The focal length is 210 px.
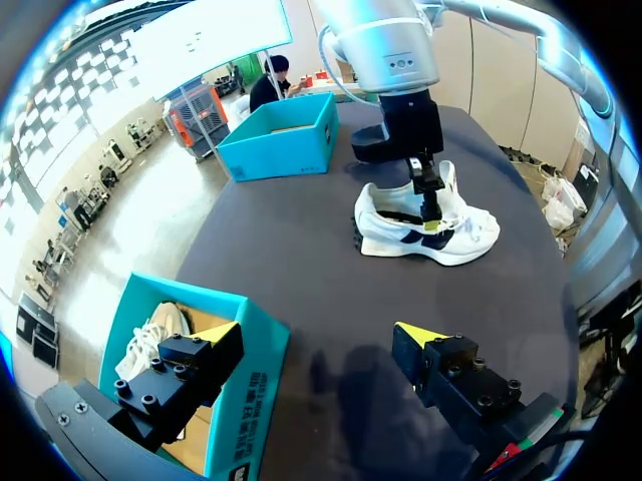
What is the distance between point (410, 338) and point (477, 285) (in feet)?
1.047

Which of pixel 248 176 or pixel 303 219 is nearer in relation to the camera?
pixel 303 219

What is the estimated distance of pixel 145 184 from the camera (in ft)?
10.349

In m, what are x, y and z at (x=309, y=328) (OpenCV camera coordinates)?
(-0.015, 0.133, 0.324)

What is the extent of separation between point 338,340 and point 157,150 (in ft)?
22.403

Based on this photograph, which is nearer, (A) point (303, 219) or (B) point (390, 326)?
(B) point (390, 326)

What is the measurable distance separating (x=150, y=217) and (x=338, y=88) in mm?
2840

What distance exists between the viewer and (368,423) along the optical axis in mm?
216

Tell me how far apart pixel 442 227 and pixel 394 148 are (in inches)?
6.30

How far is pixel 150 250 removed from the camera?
6.097ft

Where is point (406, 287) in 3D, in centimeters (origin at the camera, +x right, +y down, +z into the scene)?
(14.7, 7.0, 33.0)

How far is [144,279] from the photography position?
279 mm

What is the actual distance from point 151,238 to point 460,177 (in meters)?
2.833

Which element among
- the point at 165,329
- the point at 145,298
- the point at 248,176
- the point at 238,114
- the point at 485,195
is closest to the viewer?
the point at 165,329

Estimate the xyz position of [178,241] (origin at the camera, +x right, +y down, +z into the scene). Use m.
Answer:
(-1.431, -0.046, 1.817)

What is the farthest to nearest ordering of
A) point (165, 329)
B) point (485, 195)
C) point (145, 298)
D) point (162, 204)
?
point (162, 204), point (485, 195), point (145, 298), point (165, 329)

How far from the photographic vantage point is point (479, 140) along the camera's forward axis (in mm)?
552

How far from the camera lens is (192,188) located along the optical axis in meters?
2.380

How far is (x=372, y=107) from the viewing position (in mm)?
819

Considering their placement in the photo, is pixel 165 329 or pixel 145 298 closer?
pixel 165 329

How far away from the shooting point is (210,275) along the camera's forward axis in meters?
0.427

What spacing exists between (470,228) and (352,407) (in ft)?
1.095

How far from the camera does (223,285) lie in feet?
1.330
